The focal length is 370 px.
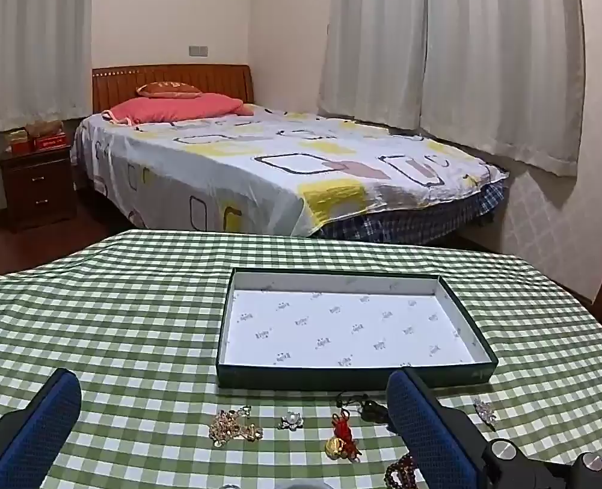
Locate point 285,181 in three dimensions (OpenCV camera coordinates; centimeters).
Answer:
(-3.3, -14.4, 84.9)

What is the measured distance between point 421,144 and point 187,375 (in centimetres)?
173.3

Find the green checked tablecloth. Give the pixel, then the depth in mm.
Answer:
(113, 314), 455 mm

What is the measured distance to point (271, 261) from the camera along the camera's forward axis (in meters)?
0.676

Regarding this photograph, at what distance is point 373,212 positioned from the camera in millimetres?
963

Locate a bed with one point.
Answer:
(265, 162)

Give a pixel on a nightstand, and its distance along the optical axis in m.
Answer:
(35, 187), 1.771 m

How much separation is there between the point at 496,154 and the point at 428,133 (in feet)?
1.485

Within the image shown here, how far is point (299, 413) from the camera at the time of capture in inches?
13.30

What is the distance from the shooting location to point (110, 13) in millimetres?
2027

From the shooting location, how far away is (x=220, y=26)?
2.683m

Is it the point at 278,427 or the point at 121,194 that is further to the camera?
the point at 121,194

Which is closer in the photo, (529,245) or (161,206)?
(161,206)

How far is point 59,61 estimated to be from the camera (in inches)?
71.04

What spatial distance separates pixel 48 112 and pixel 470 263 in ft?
8.025

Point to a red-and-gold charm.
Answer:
[343,439]

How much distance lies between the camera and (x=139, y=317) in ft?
1.507

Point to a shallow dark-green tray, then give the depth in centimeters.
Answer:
(355, 378), 36.9 centimeters

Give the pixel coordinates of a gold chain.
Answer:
[233, 426]

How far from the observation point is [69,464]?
0.239m

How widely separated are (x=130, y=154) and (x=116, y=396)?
4.478 feet

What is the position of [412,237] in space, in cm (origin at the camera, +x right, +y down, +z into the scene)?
(37.6, -2.5, 121.2)
